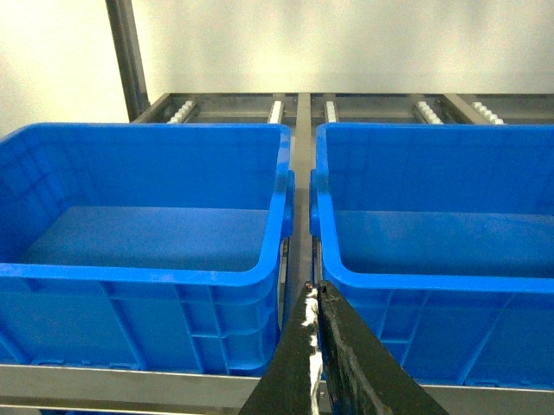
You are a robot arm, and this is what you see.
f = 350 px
Need depth of the box at (433, 251) from the camera. (Unit: cm)
52.9

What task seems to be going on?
Probably moving items between bins

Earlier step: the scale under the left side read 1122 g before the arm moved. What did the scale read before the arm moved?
1122 g

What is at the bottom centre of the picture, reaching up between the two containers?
A dark gripper

Is pixel (385, 162) nearer the camera than pixel (144, 87), or is it the reverse?
pixel (385, 162)

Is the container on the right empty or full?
It looks empty

